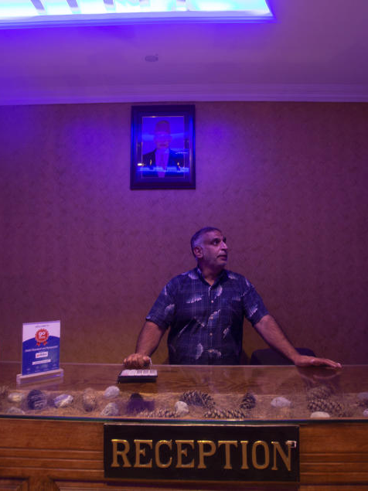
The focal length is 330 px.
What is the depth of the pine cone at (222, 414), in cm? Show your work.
Edges: (204, 414), (246, 414)
True size: about 13.0 cm
Size in the image = 246 - 204 = 42 px
Distance = focal length * true size / size in the image = 330 * 13.0 / 42 = 102.1 cm
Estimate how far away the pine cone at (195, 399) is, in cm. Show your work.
Edges: (180, 396), (215, 403)
True size: about 12.4 cm
Size in the image = sqrt((215 - 180)^2 + (403 - 396)^2) = 36 px
Distance = focal length * true size / size in the image = 330 * 12.4 / 36 = 113.7 cm
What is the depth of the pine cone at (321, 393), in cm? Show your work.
Edges: (306, 394), (332, 392)
True size: about 9.6 cm
Size in the image = sqrt((332 - 306)^2 + (394 - 392)^2) = 26 px
Distance = focal length * true size / size in the image = 330 * 9.6 / 26 = 121.8 cm
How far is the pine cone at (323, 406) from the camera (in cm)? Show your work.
Edges: (307, 404), (342, 408)
True size: about 11.3 cm
Size in the image = sqrt((342 - 307)^2 + (408 - 404)^2) = 35 px
Distance = focal length * true size / size in the image = 330 * 11.3 / 35 = 106.5 cm
